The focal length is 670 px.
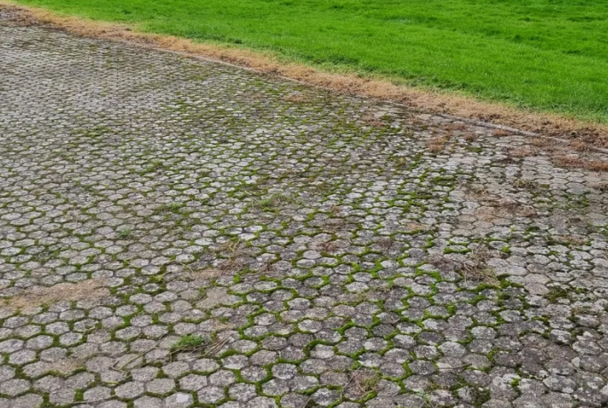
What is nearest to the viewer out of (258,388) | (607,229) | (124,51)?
(258,388)

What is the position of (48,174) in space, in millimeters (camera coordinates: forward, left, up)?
(6957, 2693, 311)

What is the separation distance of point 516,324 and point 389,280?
37.7 inches

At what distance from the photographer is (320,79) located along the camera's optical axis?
10.9m

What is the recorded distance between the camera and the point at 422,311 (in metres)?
4.67

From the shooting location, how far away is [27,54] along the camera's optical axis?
12457mm

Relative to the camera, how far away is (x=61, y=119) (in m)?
8.79

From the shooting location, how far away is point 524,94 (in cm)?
1028

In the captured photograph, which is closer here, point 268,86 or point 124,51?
point 268,86

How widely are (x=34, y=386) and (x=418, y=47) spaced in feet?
37.6

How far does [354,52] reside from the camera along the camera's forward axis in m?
13.0

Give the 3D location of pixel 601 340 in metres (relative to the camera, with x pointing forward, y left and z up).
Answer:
(4.42, -1.92, -0.87)

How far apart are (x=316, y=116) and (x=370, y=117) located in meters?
0.73

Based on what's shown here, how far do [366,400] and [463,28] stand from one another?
14.5 meters

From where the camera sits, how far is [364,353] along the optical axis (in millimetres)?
4219

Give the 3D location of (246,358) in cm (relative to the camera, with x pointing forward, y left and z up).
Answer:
(414, 35, -94)

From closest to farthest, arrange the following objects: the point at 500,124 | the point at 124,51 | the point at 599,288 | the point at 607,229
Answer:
1. the point at 599,288
2. the point at 607,229
3. the point at 500,124
4. the point at 124,51

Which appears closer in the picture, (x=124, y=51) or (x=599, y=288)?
(x=599, y=288)

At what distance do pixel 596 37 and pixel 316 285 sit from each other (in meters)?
13.8

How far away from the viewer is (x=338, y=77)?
11084mm

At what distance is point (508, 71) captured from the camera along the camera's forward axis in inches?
463

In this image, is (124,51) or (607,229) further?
(124,51)

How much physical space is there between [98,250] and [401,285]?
245 cm
